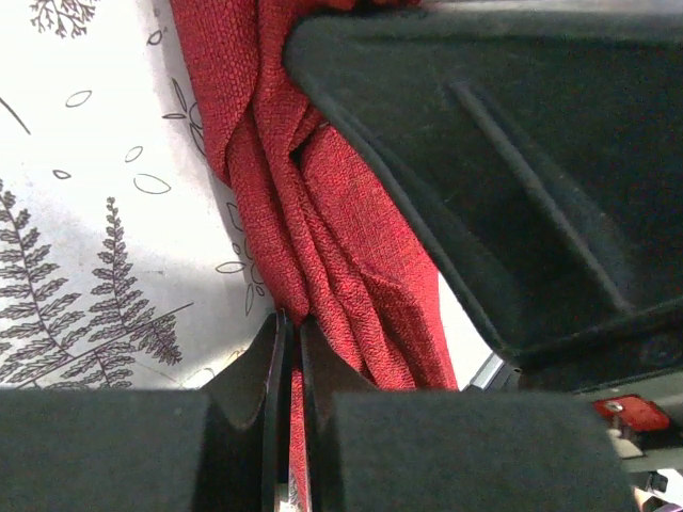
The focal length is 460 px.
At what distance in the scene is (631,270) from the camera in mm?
79

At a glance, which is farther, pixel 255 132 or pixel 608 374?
pixel 255 132

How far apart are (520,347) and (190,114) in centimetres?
8.7

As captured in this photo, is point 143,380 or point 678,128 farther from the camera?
point 143,380

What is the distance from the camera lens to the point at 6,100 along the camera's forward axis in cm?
7.3

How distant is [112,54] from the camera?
3.39 inches

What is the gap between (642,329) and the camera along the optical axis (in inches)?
2.99

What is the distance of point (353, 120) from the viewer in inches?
3.69

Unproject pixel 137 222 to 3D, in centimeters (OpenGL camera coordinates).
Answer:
(-4.6, 0.8, -10.0)

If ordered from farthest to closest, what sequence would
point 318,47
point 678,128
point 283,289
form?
1. point 283,289
2. point 318,47
3. point 678,128

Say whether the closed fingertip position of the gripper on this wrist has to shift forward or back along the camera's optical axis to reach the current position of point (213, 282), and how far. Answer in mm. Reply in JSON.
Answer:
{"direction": "back", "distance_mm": 25}

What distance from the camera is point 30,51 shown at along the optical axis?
74 mm

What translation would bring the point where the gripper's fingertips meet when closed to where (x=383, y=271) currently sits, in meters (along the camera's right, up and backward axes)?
(0.029, 0.016, 0.004)

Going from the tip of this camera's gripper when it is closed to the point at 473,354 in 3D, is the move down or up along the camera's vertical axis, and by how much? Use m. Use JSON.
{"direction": "down", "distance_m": 0.059}

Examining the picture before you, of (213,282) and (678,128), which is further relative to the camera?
(213,282)

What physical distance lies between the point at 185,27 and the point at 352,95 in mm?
39

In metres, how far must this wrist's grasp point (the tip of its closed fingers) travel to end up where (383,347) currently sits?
0.031

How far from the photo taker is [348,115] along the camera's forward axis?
0.308ft

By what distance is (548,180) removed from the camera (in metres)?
0.080

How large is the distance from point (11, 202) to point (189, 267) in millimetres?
45

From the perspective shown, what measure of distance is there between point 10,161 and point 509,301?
97mm

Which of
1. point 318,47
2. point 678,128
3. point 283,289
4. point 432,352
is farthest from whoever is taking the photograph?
point 432,352

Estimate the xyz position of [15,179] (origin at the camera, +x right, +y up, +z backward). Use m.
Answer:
(-0.058, 0.014, -0.077)

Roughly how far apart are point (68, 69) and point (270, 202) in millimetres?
54

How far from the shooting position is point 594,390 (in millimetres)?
78

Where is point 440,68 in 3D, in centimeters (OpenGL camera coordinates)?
(1.7, 3.2, -8.0)
